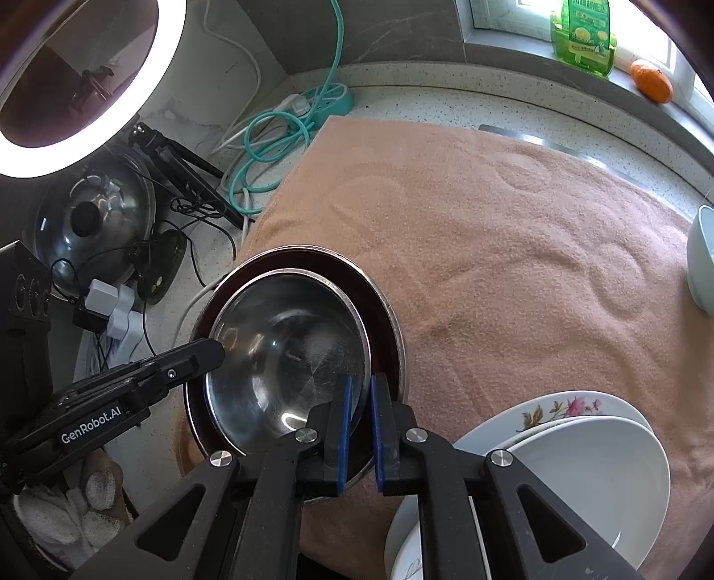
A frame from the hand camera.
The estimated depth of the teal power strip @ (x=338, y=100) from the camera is 32.7 cm.
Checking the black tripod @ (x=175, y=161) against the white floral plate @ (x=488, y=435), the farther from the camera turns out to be the black tripod.
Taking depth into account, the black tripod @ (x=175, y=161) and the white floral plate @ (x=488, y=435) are 40.5 cm apart.
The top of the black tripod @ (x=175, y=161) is 12.9 cm above the counter.
